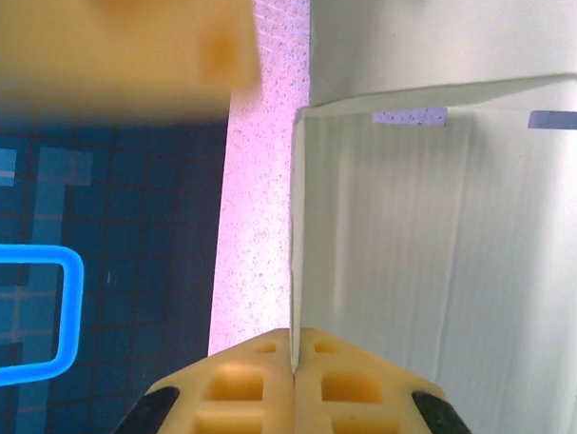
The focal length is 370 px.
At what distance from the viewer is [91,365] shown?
1.268 feet

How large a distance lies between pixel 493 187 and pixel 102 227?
1.188ft

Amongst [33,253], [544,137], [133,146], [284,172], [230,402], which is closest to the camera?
[230,402]

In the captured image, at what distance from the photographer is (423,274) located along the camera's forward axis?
16.0 cm

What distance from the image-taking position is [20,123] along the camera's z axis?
34.2cm

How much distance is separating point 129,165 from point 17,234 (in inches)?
4.78

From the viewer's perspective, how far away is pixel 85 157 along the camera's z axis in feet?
1.22

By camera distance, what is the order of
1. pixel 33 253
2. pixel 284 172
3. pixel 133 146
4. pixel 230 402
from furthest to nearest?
pixel 133 146, pixel 33 253, pixel 284 172, pixel 230 402

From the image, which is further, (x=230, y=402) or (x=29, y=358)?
(x=29, y=358)

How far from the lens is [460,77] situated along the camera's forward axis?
159 mm

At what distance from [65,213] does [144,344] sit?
0.537ft

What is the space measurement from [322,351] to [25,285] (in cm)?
37.9

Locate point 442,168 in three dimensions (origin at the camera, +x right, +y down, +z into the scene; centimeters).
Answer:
(6.7, -2.1, 15.9)

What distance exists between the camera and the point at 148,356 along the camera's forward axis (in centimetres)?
41.6

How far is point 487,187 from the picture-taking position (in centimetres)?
15.9

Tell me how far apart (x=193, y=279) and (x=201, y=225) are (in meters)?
0.06

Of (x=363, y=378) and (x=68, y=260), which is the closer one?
(x=363, y=378)

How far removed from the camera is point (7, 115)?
33.7 centimetres

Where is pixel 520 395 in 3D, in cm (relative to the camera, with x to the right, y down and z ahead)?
(9.9, 7.6, 15.5)

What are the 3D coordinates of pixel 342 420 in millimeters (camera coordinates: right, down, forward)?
(8, 31, 57)

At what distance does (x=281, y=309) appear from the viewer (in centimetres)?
31.9

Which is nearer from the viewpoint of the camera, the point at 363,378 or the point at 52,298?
the point at 363,378

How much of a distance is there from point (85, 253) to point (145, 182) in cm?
9.5
